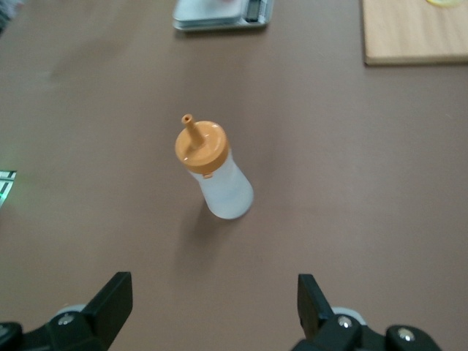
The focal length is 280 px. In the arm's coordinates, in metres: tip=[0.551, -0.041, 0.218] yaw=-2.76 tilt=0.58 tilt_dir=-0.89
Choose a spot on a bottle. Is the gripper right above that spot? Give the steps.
Bottle: pixel (202, 144)
Going straight down, the gripper lands at: (259, 294)
Offset right in the image ≈ -0.031 m
Offset up in the image ≈ 0.131 m
Image right, in the arm's axes = (cos(yaw), sin(yaw)) = (cos(-2.76), sin(-2.76)) = (-0.928, -0.372)
Image up, in the arm's axes = (-sin(yaw), cos(yaw)) = (0.372, -0.928)
Move = offset right × image right + offset up × image up = -0.031 × (-0.928, -0.372) + 0.131 × (0.372, -0.928) = (0.078, -0.110) m
Goal = tip + move = (0.551, -0.041) + (0.078, -0.110) = (0.629, -0.151) m
Distance to move = √(0.078² + (-0.110)²) = 0.135 m
Lined up (within 0.02 m)? 0.135 ≥ 0.02, so no
